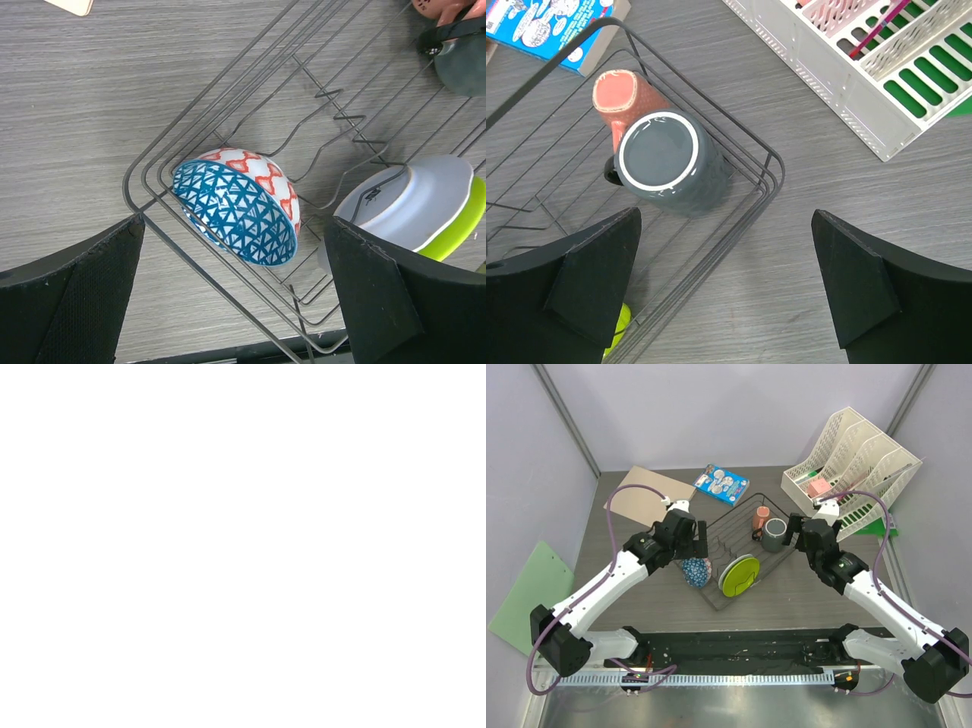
**Question:** Would you say the grey mug @ x=668, y=163 sits under 6 inches away from the camera? True or false?
**Answer:** false

**Question:** Guess how far the spot at pixel x=657, y=211 is from the lens.
**Answer:** The range from the camera to the spot at pixel x=657, y=211 is 13.9 inches.

**Question:** How far into the scene is the spot at pixel x=551, y=34, counting from the camera?
**Answer:** The distance between the lens and the spot at pixel x=551, y=34 is 16.3 inches.

**Question:** the depth at the spot at pixel x=660, y=123?
**Answer:** As far as I can tell, the spot at pixel x=660, y=123 is 10.1 inches from the camera.

**Question:** Between the spot at pixel x=605, y=167 and the spot at pixel x=810, y=139, what's closest to the camera?
**Answer:** Comparing how far the spot at pixel x=605, y=167 and the spot at pixel x=810, y=139 are from the camera, the nearer is the spot at pixel x=605, y=167.

**Question:** Need depth of the spot at pixel x=826, y=289 from the camera.
**Answer:** From the viewpoint of this photo, the spot at pixel x=826, y=289 is 5.1 inches away.

**Question:** What's the camera's distance to the spot at pixel x=668, y=241?
**Answer:** The distance between the lens and the spot at pixel x=668, y=241 is 13.4 inches.

